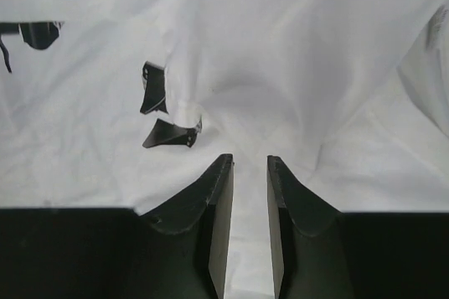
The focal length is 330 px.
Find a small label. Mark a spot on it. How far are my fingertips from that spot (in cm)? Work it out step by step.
Where the fingertips would meet: at (248, 160), depth ≈ 14.9 cm
Small label: at (439, 21), depth ≈ 18.3 cm
Forward = object depth - fingertip depth = 18.3 - 14.9 = 3.4 cm
Right of the fingertips ≈ 10.6 cm
Down from the fingertips ≈ -7.4 cm
Straight-line distance = √(forward² + right² + down²) = √(3.4² + 10.6² + (-7.4)²) = 13.4 cm
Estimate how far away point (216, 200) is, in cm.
8.9
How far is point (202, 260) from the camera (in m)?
0.07
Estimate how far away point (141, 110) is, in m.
0.29
